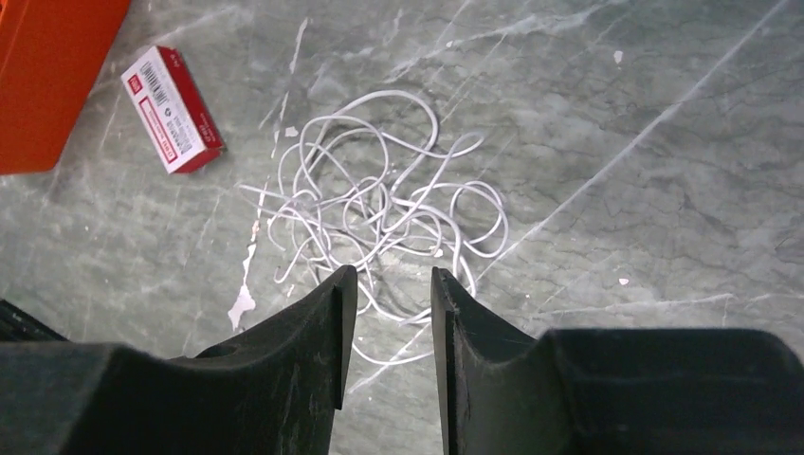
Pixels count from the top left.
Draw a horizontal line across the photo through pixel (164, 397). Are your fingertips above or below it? above
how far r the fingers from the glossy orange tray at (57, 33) about 26.3 cm
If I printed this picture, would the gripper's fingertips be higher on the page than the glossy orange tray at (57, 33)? no
